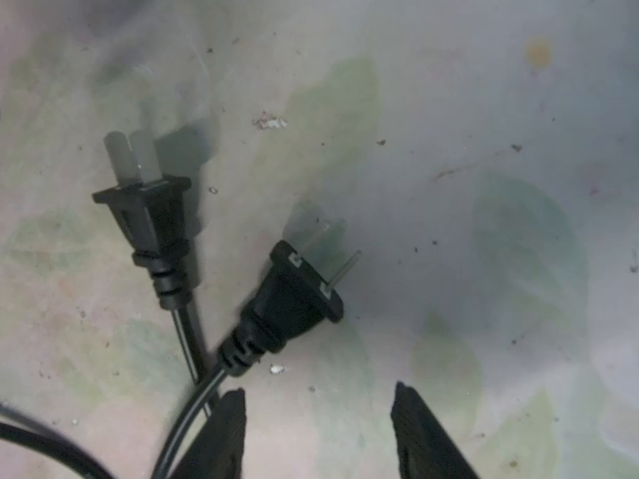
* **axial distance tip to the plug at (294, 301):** 21 mm
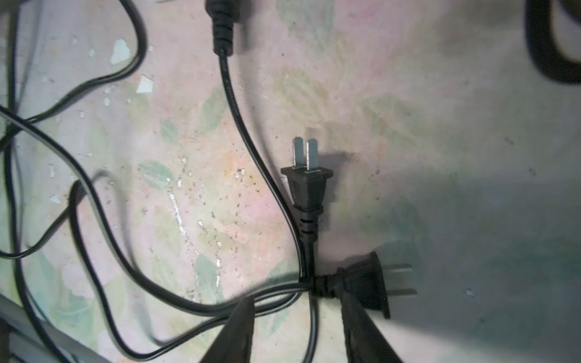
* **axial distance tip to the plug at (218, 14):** 74 mm
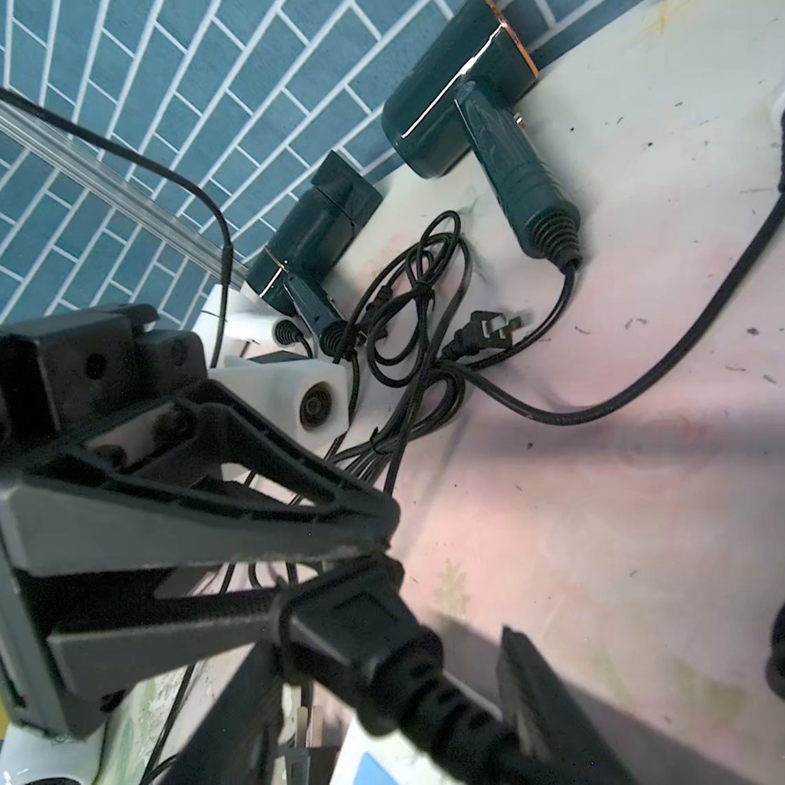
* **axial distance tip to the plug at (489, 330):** 173 mm
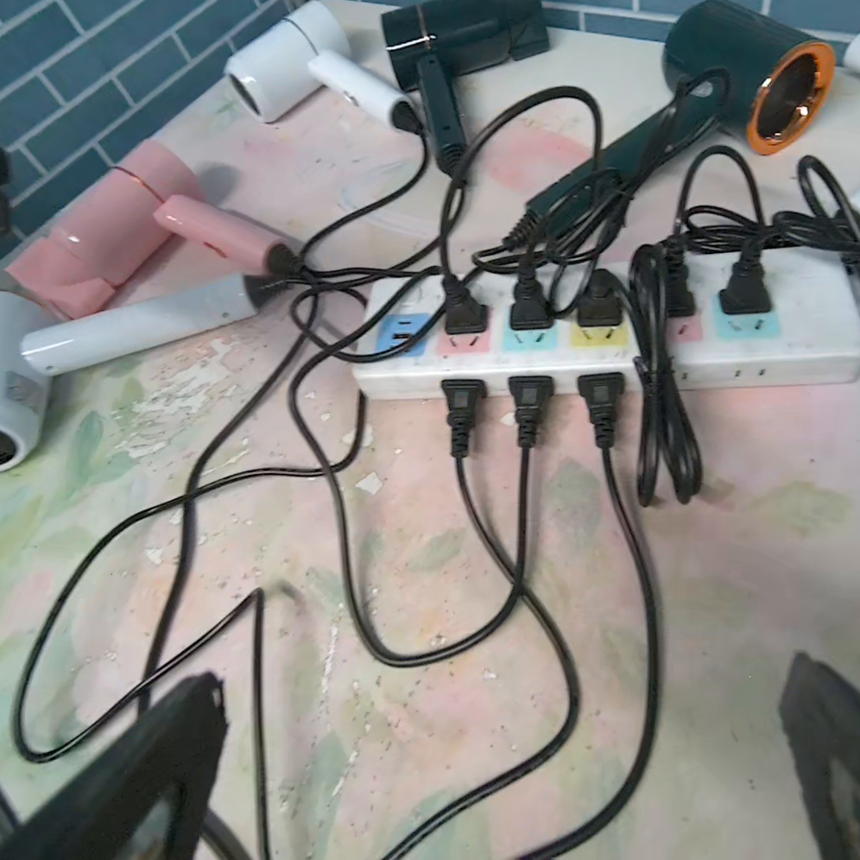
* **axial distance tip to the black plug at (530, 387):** 234 mm
